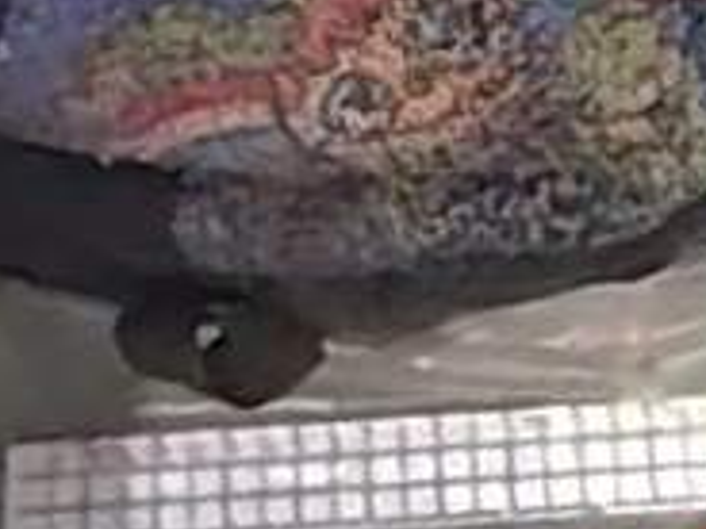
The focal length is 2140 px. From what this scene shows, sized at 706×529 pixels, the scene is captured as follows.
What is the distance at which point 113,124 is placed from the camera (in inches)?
13.39

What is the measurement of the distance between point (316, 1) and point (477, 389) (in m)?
0.28

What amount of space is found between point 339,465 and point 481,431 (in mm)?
41

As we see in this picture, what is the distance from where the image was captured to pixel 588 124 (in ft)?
1.22

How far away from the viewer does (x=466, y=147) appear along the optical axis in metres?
0.36

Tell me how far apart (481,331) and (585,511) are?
58mm

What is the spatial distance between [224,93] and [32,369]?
0.30 m

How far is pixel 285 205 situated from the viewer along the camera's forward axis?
40.9cm

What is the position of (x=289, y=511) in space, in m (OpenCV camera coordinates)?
(-0.017, 0.069, 0.611)

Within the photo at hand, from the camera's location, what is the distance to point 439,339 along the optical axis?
1.997ft

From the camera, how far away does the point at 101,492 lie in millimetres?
618

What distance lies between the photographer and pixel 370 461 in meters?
0.61

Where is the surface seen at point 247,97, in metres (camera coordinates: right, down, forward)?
(-0.017, -0.027, 0.347)

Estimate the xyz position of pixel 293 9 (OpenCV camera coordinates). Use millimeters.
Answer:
(-9, -40, 339)

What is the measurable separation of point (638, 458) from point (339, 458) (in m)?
0.09

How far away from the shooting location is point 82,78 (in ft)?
1.08

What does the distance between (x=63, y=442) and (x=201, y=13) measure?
31.4 cm

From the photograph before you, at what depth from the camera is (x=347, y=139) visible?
360mm
